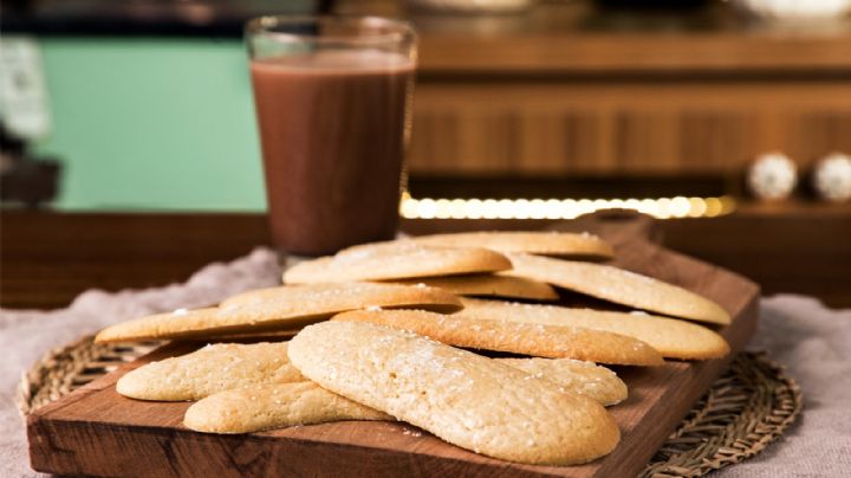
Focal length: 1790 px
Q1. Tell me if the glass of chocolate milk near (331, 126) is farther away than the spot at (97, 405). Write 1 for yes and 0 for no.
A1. 1

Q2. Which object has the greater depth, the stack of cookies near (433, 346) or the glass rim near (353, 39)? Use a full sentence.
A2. Out of the stack of cookies near (433, 346) and the glass rim near (353, 39), the one further from the camera is the glass rim.

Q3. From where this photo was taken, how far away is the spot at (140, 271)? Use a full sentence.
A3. The distance from the camera to the spot at (140, 271) comes out to 91.5 centimeters.

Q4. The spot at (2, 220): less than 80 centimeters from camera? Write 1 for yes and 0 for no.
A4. 0

